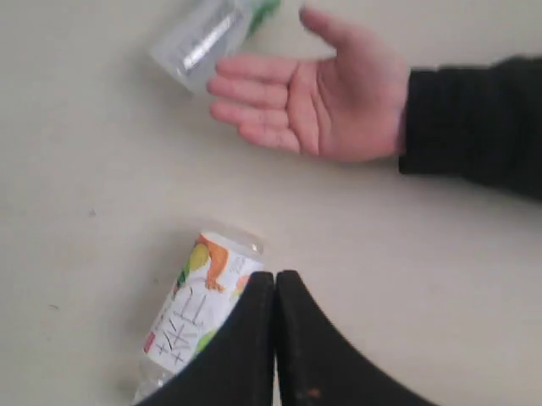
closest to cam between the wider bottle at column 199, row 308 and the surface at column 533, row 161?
the surface at column 533, row 161
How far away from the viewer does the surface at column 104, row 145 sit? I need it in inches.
17.8 inches
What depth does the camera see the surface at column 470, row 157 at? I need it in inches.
11.6 inches
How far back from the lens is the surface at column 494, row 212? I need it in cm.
36.2 centimetres
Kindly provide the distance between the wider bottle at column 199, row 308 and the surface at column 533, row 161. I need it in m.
0.265 metres
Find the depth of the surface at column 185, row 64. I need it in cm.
38.4 centimetres
